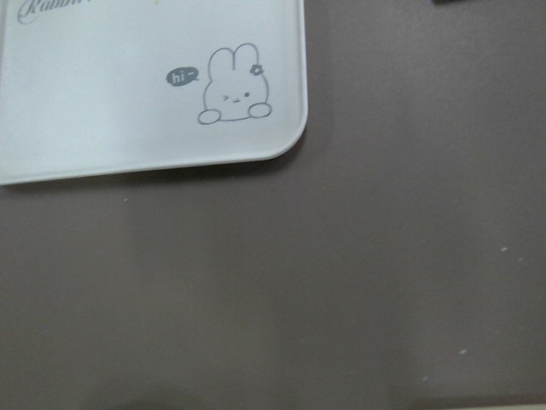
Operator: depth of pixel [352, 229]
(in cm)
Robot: Approximately 27.6cm.
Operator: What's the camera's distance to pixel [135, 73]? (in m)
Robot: Its depth is about 0.336m.
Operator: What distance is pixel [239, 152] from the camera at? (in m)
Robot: 0.302m from the camera.
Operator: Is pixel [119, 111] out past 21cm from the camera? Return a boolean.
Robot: true
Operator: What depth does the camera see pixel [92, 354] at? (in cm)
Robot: I'd estimate 30.9cm.
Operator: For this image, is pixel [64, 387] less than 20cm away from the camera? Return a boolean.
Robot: false
